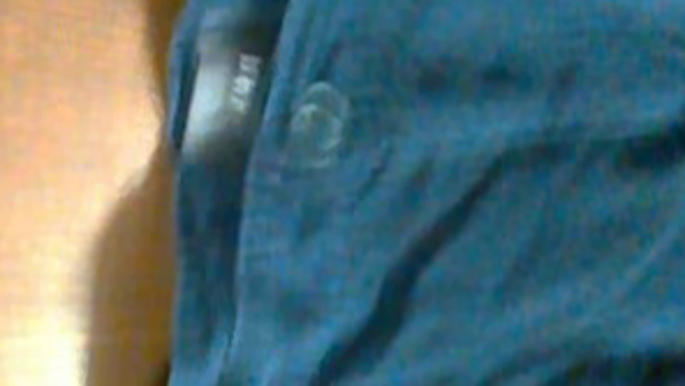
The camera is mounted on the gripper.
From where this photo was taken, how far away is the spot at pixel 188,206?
21.7 centimetres
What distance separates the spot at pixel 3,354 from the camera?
20.3 centimetres
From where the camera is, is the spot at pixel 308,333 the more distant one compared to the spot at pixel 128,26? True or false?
True
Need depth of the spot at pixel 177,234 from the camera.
21.9 centimetres
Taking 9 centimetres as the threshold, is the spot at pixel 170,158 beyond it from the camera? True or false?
True
